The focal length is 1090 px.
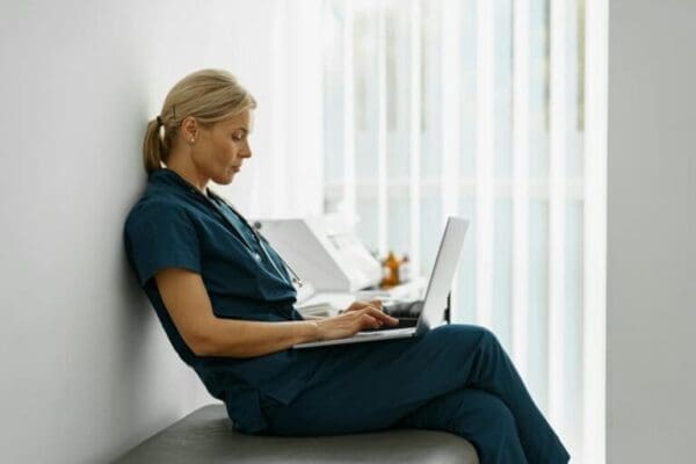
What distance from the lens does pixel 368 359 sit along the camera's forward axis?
7.80 feet

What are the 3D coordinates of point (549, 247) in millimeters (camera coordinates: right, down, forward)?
(721, 56, 3893)

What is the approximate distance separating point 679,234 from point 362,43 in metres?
1.36

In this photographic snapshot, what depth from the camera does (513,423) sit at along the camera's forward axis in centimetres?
238

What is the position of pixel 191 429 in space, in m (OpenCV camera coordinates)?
(-0.35, 0.44, 2.42)

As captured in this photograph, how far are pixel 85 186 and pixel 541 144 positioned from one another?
2.16m

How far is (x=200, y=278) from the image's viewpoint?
2.23 m

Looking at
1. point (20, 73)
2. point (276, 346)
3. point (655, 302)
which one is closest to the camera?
point (20, 73)

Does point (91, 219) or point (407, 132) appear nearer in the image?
point (91, 219)

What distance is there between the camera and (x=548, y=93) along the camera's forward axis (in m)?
3.87

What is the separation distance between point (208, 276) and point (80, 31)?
22.8 inches

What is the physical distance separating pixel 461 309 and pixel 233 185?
124 cm

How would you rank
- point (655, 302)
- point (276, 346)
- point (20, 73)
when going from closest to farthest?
point (20, 73), point (276, 346), point (655, 302)

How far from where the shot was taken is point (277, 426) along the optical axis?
235 centimetres

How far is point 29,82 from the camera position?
1890 mm

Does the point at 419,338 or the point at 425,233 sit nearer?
the point at 419,338

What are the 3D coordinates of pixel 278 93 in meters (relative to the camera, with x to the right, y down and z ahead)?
(-0.24, -0.48, 3.75)

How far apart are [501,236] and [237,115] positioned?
1.74 metres

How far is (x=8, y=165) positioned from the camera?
1814 mm

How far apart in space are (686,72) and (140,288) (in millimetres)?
2078

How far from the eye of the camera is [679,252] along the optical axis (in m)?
3.63

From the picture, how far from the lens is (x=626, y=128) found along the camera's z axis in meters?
3.65
